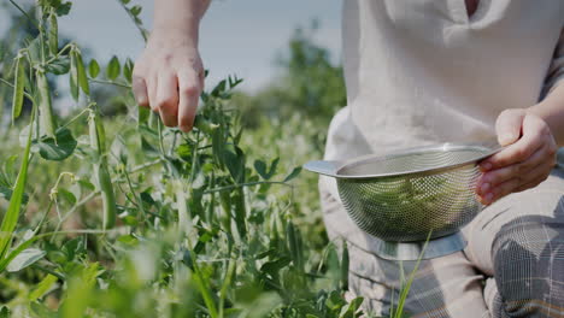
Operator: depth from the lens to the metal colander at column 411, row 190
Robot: It's 34.1in away.
